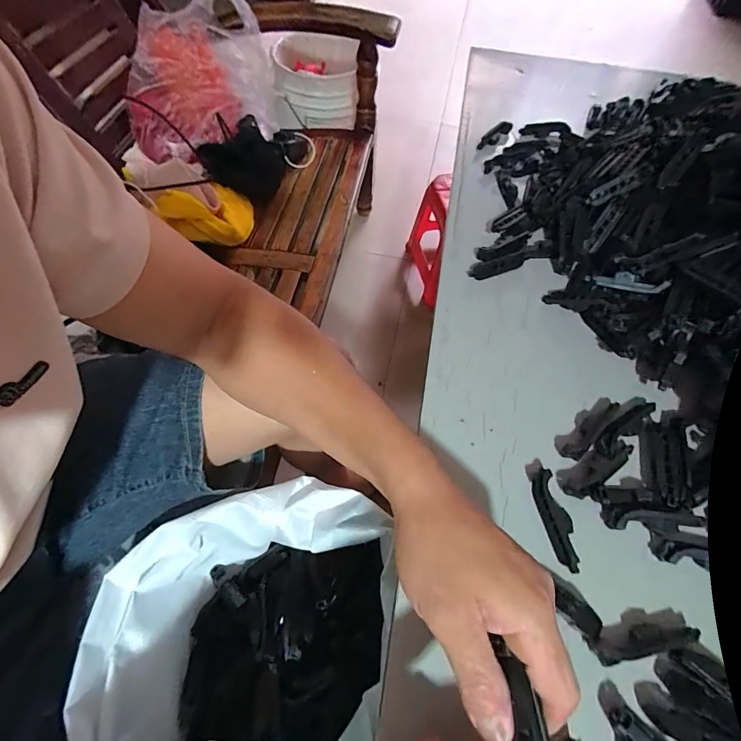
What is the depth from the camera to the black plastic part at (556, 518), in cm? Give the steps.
Edge pixels: (536, 469), (577, 574)
Actual span across the line of sight: about 8.9 cm
Span in pixels = sqrt((577 - 536)^2 + (574 - 469)^2) = 113 px
Focal length: about 390 px
Depth = focal length * actual span / span in pixels = 390 * 8.9 / 113 = 30.7 cm
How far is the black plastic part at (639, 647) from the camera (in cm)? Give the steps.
Edge pixels: (597, 657), (698, 629)
Actual span across the line of sight: about 7.1 cm
Span in pixels = sqrt((698 - 597)^2 + (657 - 629)^2) = 105 px
Depth = focal length * actual span / span in pixels = 390 * 7.1 / 105 = 26.4 cm
